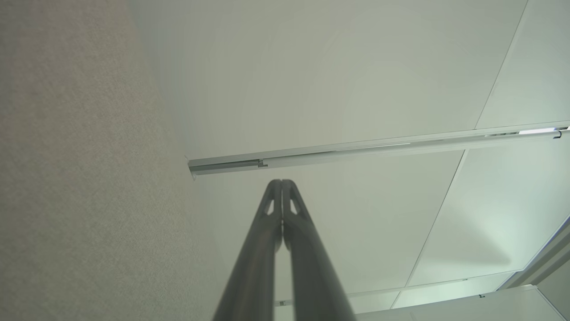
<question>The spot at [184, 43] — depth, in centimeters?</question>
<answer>about 50.1 cm</answer>
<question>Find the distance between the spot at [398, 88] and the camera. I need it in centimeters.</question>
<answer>about 58.4 cm</answer>
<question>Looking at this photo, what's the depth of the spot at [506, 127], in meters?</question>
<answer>about 0.674 m</answer>
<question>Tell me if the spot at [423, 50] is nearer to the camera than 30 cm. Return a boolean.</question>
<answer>false</answer>
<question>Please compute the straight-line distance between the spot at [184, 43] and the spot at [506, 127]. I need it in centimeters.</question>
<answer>about 99.0 cm</answer>
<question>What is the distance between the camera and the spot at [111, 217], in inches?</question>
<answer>about 7.2 in</answer>
